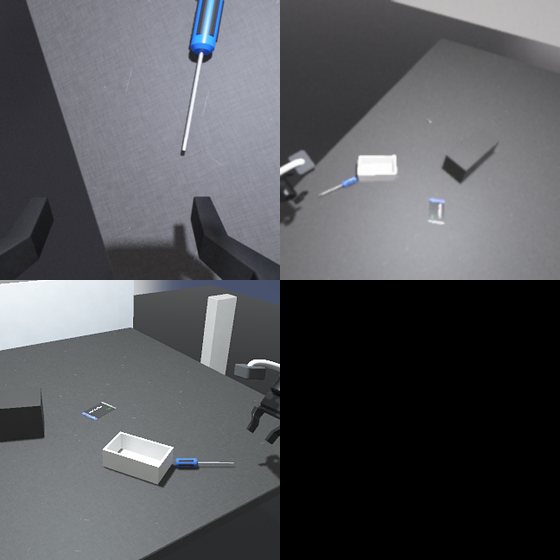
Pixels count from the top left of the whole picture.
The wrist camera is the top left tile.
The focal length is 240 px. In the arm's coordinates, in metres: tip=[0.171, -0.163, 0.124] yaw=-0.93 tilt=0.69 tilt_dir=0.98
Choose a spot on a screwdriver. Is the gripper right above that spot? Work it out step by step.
Screwdriver: pixel (203, 44)
Where the gripper would land if lowered straight down: (158, 188)
Gap right in the picture ≈ 0.041 m
Gap up in the picture ≈ 0.114 m
Picture right, in the arm's axes = (cos(yaw), sin(yaw)) = (cos(-0.93), sin(-0.93)) = (0.598, -0.802)
Picture up, in the arm's axes = (-sin(yaw), cos(yaw)) = (0.802, 0.598)
Move = gap right × picture right + gap up × picture up = 0.041 × (0.598, -0.802) + 0.114 × (0.802, 0.598) = (0.116, 0.035) m
New position = tip + move = (0.171, -0.163) + (0.116, 0.035) = (0.287, -0.128) m
Length of the move = √(0.116² + 0.035²) = 0.121 m
Lined up (within 0.02 m)? 0.121 ≥ 0.02, so no
